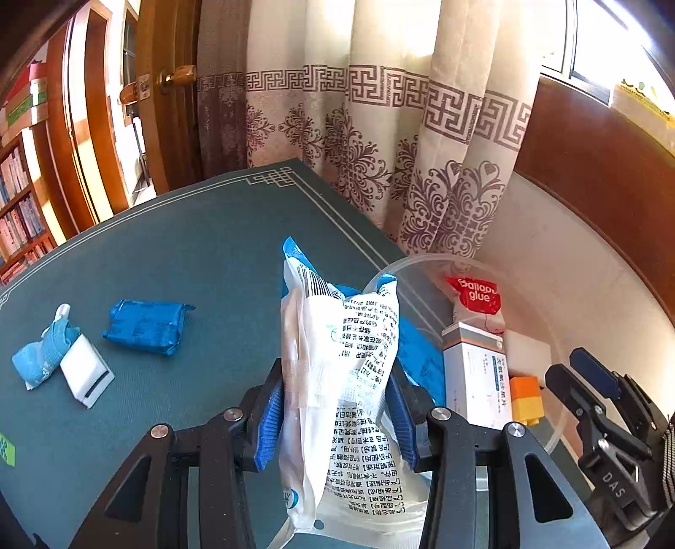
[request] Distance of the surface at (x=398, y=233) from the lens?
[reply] 31.3cm
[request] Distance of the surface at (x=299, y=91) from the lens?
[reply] 43.3cm
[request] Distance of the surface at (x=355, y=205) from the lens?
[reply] 35.5cm
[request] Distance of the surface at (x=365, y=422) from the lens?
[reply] 8.7cm
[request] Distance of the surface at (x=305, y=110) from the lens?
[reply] 34.9cm
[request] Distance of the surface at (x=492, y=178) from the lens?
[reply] 19.4cm
